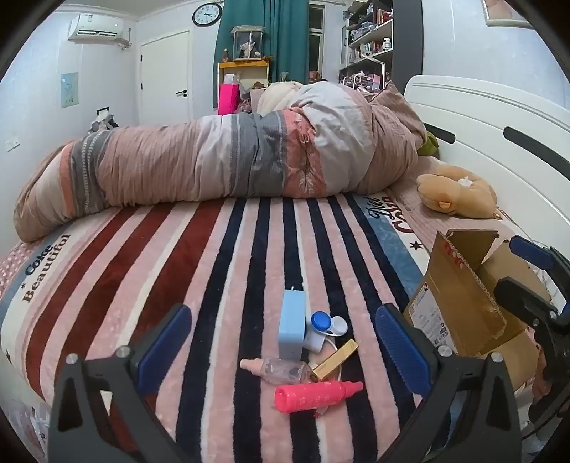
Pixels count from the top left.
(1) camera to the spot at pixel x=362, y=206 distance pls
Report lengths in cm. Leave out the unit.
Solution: 64
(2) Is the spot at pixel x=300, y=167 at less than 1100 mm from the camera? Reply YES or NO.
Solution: YES.
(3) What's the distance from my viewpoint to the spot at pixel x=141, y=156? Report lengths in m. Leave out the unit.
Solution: 0.47
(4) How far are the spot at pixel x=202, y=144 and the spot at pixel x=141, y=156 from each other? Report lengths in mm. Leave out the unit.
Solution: 176
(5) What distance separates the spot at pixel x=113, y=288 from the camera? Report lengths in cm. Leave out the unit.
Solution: 32
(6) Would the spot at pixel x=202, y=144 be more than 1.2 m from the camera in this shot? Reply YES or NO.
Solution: NO.
